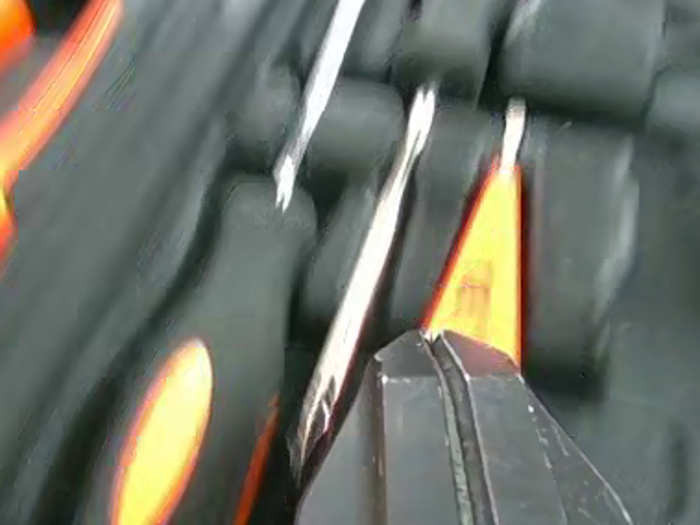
The spot at 414,226 — depth? Reply in plain English.
Answer:
Approximately 13.4cm.
In this picture, how far from the camera is the orange screwdriver blade seen at 477,254? Reply in plain English.
Answer:
I'd estimate 12.9cm.
Taking depth into account, what's the distance between the orange screwdriver blade seen at 477,254 and the spot at 231,19? Reply in plain English.
Answer:
It's about 7.4cm.
Estimate how far from the lens the spot at 265,320 is. Reply in plain English.
Answer:
Somewhere near 11.8cm.
How much is the distance from the spot at 580,97 to the spot at 265,320? Reply in plain English.
Answer:
Around 9.2cm.
